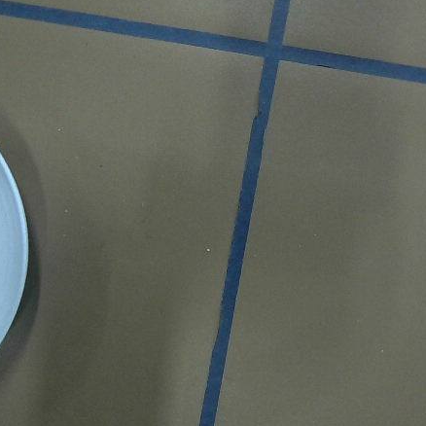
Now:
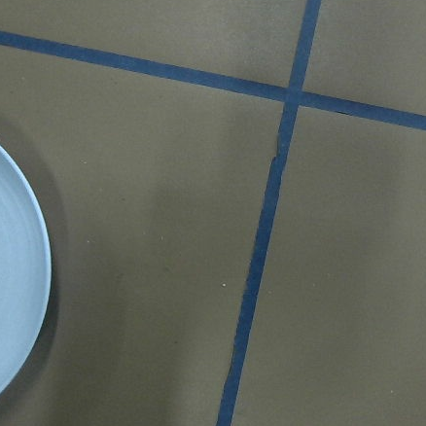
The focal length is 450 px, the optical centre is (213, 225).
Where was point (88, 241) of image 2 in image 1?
[67, 211]
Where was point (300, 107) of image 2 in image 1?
[280, 62]
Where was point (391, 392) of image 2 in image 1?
[382, 352]
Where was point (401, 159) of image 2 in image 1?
[387, 112]
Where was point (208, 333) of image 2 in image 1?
[194, 299]
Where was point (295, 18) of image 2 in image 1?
out of view
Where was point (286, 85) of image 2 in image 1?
[265, 39]
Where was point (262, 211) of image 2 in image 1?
[244, 173]
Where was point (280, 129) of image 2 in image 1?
[261, 86]
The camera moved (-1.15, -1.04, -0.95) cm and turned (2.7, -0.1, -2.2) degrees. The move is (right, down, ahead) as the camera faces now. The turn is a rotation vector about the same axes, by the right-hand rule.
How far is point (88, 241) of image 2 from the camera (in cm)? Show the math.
Same point in image 1: (67, 211)
Lens distortion: small
With the camera's turn undone = (67, 211) rotated by (-2.7, 0.1, 2.2) degrees = (68, 227)
Parallax in x = 68 − 88 = -20 px
Pixels from centre = 68 − 213 = -145 px
Depth = (focal length × move right − pixels from centre × move ahead) / parallax = (450 × (-1.15) − (-145) × (-0.95)) / (-20) = (-517.5 − 137.75) / (-20) = -655.25 / (-20) = 32.8 cm
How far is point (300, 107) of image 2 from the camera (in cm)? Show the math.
Same point in image 1: (280, 62)
Lens distortion: small
With the camera's turn undone = (280, 62) rotated by (-2.7, 0.1, 2.2) degrees = (285, 88)
Parallax in y = 88 − 107 = -19 px
Pixels from centre = 88 − 225 = -137 px
Depth = (focal length × move down − pixels from centre × move ahead) / parallax = (450 × (-1.04) − (-137) × (-0.95)) / (-19) = (-468 − 130.15) / (-19) = -598.15 / (-19) = 31.5 cm
